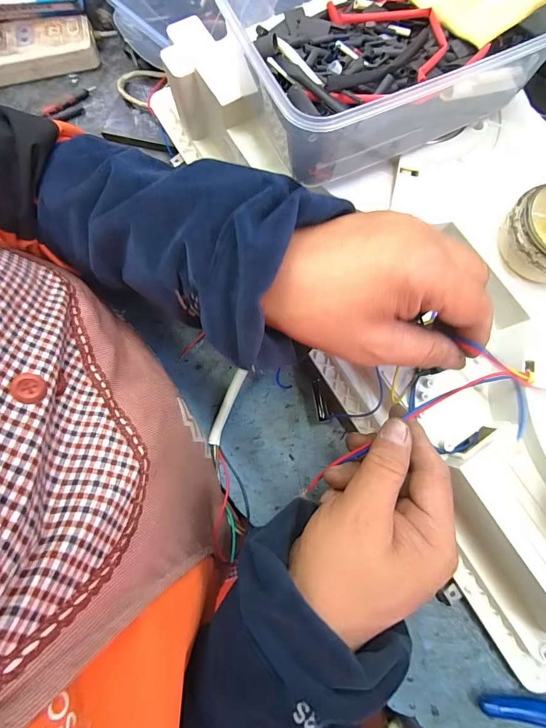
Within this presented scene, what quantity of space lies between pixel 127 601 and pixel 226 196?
0.695 feet

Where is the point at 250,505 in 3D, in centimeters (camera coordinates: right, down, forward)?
(-1.6, 10.8, 33.1)

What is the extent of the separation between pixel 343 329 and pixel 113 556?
0.531 ft

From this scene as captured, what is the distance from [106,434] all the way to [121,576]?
71mm

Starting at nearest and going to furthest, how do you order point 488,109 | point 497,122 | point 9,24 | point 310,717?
point 310,717 < point 488,109 < point 497,122 < point 9,24

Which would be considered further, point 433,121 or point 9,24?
point 9,24

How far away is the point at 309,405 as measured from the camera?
13.61 inches

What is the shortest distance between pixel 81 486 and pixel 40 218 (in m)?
0.184

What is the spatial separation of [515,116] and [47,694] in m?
0.436

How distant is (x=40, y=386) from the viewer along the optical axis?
0.665ft

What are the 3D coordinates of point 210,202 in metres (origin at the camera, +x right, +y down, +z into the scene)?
(-0.032, -0.088, 0.186)

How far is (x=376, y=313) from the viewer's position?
17.4cm

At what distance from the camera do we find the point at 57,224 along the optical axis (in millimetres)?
254

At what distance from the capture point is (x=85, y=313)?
0.863 ft

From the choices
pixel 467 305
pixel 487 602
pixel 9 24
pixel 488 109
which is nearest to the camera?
pixel 467 305

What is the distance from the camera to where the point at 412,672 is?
308mm

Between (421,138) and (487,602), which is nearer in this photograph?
(421,138)

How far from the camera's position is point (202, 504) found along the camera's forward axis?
0.297 meters

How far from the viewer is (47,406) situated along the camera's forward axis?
202 millimetres

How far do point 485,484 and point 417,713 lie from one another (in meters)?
0.180

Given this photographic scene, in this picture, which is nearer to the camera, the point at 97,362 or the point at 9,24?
the point at 97,362

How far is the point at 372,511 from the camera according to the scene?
0.220m

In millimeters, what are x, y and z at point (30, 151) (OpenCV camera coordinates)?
(-162, -146, 237)
